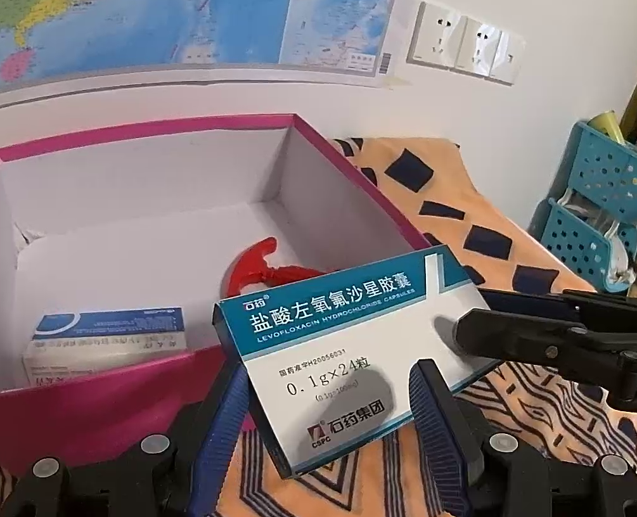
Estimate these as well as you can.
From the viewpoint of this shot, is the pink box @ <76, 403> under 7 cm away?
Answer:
No.
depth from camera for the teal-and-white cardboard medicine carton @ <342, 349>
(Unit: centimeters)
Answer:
12.6
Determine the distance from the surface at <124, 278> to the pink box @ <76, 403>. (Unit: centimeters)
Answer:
18.3
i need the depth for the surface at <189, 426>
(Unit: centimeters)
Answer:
8.2
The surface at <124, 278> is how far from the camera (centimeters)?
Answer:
29.9
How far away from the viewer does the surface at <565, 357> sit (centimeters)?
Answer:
12.1
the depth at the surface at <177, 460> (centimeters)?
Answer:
7.2
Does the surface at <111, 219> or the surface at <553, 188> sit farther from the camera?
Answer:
surface at <553, 188>
